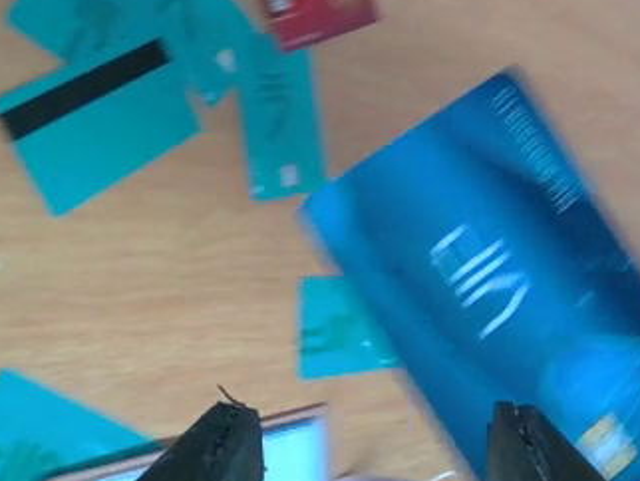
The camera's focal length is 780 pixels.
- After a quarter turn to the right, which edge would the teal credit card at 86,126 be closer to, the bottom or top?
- top
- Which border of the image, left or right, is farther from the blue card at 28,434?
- right
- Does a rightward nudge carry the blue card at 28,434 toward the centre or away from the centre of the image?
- toward the centre
